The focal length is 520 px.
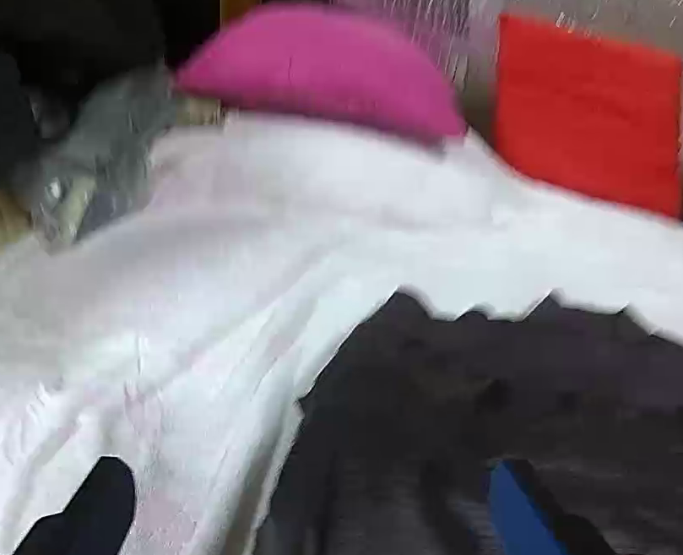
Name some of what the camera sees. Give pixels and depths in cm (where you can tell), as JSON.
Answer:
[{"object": "white blanket", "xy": [142, 334], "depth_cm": 43.7}, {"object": "red cushion", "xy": [590, 114], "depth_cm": 85.0}, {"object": "dark folded garment", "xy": [565, 486]}, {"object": "pink cushion", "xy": [320, 68], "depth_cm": 64.3}]

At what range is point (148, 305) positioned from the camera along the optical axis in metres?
0.474

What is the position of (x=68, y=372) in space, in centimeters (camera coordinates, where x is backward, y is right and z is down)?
(-39.5, -23.4, 7.9)

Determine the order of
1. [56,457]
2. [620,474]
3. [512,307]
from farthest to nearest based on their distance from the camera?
[512,307] > [56,457] > [620,474]

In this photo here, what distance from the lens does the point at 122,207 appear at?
24.66 inches

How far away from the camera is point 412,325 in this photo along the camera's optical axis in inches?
17.31

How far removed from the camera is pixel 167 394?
37.9 cm

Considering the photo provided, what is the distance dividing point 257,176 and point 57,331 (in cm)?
34.5

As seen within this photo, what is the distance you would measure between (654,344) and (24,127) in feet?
2.332

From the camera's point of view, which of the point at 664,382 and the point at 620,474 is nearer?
the point at 620,474

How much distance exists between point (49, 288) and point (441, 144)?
1.789 ft

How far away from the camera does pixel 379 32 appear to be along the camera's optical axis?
0.775m

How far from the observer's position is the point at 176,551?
0.274 m

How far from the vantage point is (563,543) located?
0.244ft

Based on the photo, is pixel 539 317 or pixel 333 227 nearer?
pixel 539 317

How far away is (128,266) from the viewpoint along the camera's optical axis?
1.746ft

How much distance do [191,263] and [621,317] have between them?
1.509ft

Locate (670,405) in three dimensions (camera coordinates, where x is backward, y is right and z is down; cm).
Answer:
(-38.7, 29.9, 10.7)
